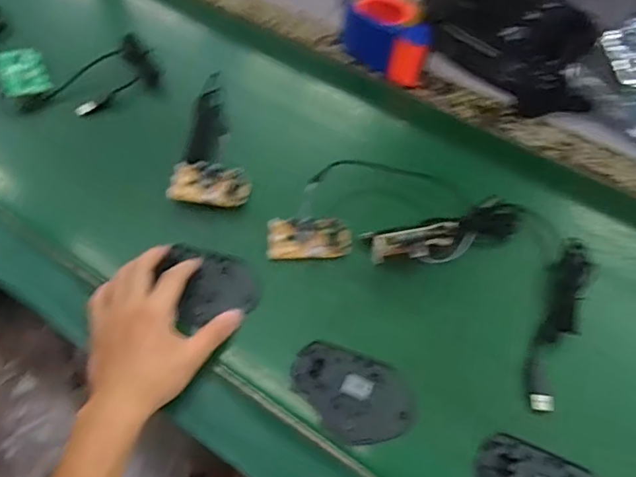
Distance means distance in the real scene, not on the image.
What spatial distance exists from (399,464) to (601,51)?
20.51 inches

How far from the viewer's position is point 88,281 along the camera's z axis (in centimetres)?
53.6

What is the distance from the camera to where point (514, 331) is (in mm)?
484

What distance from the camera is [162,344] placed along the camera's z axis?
1.405 ft

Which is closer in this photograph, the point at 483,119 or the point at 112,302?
the point at 112,302

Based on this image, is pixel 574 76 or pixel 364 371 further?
pixel 574 76

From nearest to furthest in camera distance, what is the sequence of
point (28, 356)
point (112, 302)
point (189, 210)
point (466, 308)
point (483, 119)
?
point (112, 302) < point (466, 308) < point (189, 210) < point (483, 119) < point (28, 356)

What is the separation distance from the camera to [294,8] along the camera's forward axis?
0.741 metres

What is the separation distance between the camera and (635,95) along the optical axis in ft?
1.967

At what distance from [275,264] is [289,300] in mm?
41

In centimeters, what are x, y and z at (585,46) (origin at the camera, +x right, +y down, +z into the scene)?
(32.0, -22.9, 61.3)

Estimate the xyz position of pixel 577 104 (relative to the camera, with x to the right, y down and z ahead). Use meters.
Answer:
(0.319, -0.165, 0.630)

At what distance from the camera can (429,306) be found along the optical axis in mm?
512

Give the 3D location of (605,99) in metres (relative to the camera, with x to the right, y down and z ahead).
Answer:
(0.343, -0.166, 0.613)

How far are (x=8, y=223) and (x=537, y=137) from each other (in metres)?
0.612

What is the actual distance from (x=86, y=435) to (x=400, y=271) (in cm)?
32.0

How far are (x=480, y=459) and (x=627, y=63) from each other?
479mm

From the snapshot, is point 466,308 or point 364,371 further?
point 466,308

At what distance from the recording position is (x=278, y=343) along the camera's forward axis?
497 millimetres

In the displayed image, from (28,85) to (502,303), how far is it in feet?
2.047

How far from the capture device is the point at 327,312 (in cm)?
51.3

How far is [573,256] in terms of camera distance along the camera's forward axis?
518mm

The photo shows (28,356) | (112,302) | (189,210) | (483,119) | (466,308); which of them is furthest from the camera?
(28,356)
